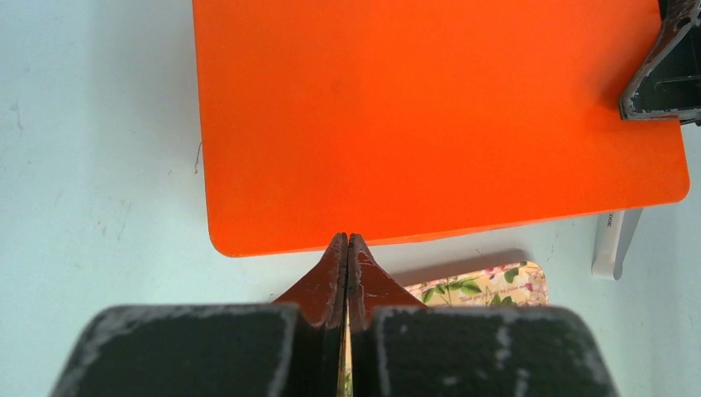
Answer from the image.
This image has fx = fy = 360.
What's the distance from my viewpoint to pixel (434, 188) in cm? No need to be exact.

21

Find the depth of pixel (405, 193). [cm] No need to be exact.

20

Say which is nearer to the lens: pixel (97, 26) or pixel (551, 261).

pixel (97, 26)

Along the viewing direction, how far away is pixel (300, 175) in cm? No need to be exact.

19

Measure how far pixel (434, 188) and pixel (551, 261) are from each other. [cm] No need to be exact.

28

Could you figure out which of pixel (421, 35) and pixel (117, 16) is farther away?

pixel (117, 16)

